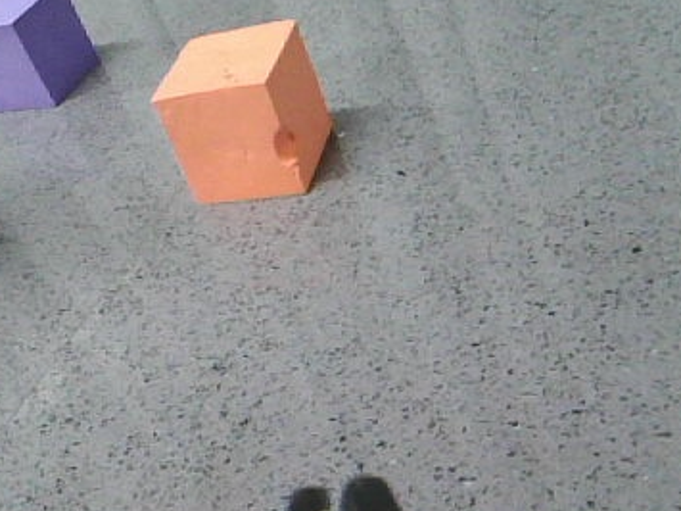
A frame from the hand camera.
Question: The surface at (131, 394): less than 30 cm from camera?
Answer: No.

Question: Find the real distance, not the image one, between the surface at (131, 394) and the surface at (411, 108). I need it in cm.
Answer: 21.1 cm.

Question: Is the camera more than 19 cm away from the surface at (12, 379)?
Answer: Yes.

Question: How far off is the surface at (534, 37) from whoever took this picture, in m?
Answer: 0.512 m.

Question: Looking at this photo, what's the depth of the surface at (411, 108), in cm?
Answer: 49.1 cm.

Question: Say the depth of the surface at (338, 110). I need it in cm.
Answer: 51.1 cm.

